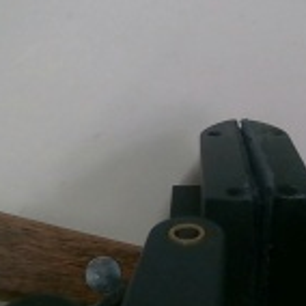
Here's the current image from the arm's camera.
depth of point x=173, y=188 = 10.3 cm
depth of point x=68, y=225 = 10.0 cm
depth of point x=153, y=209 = 10.6 cm
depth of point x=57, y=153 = 10.3 cm
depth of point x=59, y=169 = 10.3 cm
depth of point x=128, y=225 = 10.4 cm
